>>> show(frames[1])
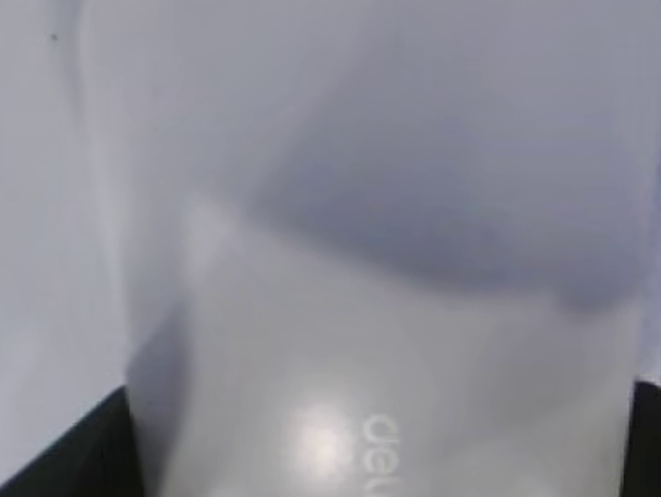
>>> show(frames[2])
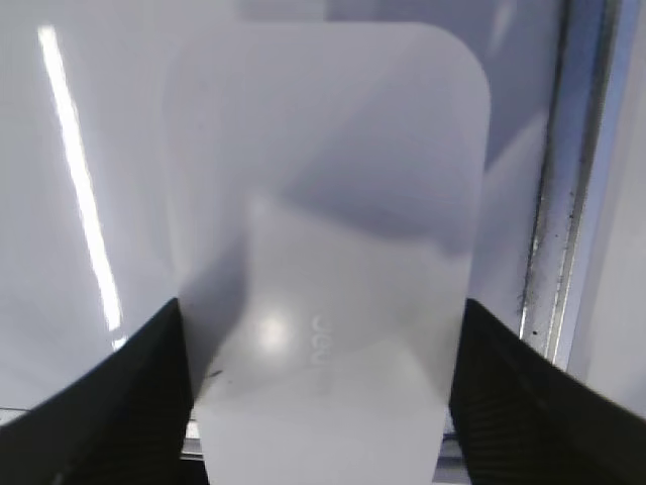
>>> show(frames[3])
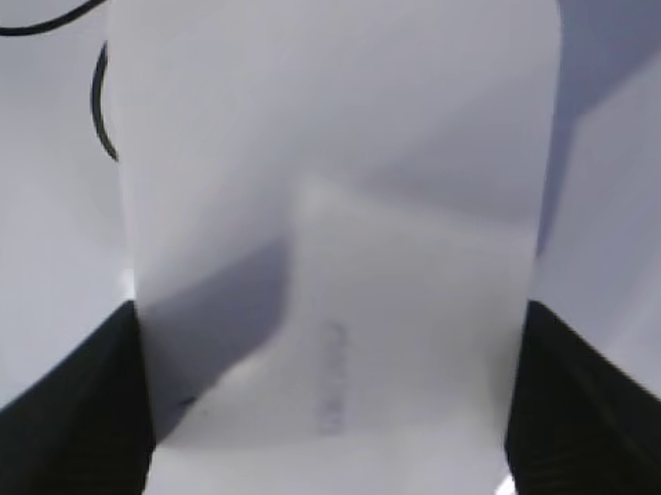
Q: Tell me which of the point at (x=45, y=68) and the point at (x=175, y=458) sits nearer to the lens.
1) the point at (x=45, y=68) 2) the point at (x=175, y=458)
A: 2) the point at (x=175, y=458)
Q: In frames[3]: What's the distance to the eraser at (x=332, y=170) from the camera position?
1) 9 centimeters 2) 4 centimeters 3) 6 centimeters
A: 1) 9 centimeters
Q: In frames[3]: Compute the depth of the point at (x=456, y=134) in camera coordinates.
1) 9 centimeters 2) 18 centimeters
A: 1) 9 centimeters
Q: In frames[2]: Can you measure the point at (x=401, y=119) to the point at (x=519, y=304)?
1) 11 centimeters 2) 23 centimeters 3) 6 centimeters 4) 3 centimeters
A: 1) 11 centimeters
